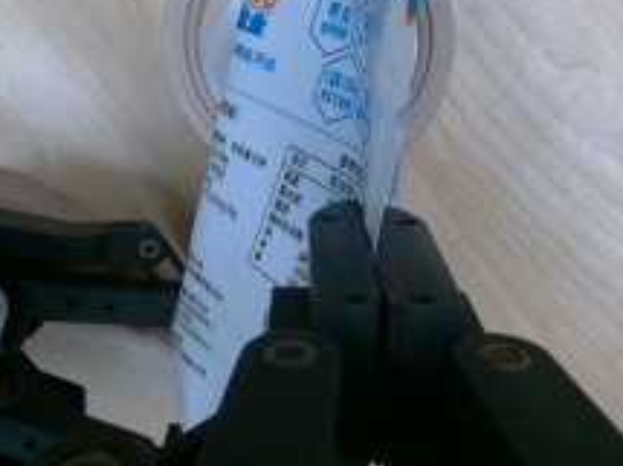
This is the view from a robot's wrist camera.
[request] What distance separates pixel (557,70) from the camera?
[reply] approximately 260 millimeters
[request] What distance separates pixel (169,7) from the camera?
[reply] approximately 168 millimeters
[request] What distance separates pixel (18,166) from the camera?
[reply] approximately 265 millimeters
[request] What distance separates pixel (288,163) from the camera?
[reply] approximately 139 millimeters
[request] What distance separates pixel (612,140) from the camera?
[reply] approximately 263 millimeters
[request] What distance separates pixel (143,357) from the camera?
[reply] approximately 273 millimeters
